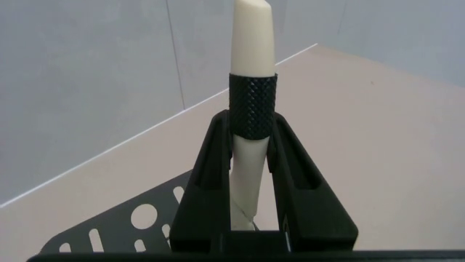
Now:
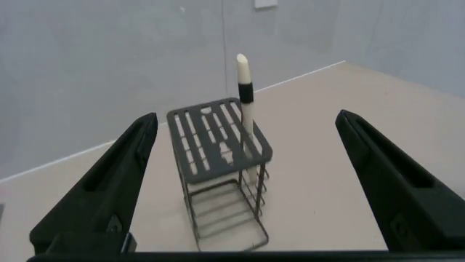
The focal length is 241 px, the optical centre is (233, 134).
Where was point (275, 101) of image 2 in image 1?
hidden
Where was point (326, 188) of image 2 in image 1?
hidden
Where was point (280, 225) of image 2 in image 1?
out of view
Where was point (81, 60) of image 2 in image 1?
out of view
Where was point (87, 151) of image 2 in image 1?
out of view
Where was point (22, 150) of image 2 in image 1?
out of view
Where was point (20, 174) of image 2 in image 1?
out of view
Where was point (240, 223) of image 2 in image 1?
out of view
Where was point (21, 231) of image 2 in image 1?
out of view
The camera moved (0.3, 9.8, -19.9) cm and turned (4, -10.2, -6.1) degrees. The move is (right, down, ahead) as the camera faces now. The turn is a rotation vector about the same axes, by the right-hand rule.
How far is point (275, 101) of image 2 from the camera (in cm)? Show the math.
Same point in image 1: hidden, so can't triangulate
Depth ≈ 82.5 cm
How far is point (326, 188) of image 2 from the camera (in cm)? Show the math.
Same point in image 1: hidden, so can't triangulate
Depth ≈ 52.0 cm
